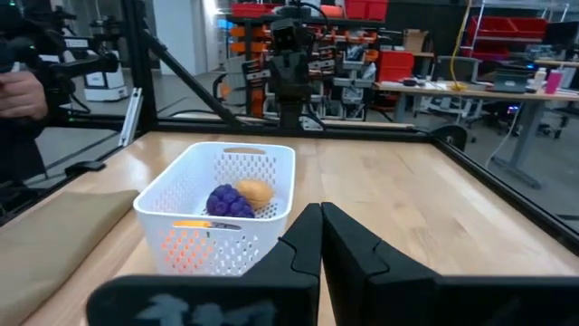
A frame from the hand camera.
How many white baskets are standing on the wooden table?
One
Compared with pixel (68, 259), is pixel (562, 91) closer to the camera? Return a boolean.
false
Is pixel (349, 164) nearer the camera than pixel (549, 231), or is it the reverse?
pixel (549, 231)
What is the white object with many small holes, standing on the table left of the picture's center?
A plastic basket
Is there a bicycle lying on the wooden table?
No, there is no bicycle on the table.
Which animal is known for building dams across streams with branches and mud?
The beaver
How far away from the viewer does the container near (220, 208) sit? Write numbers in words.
thirty-six centimetres
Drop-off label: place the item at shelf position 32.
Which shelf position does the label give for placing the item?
The label gives shelf position 32.
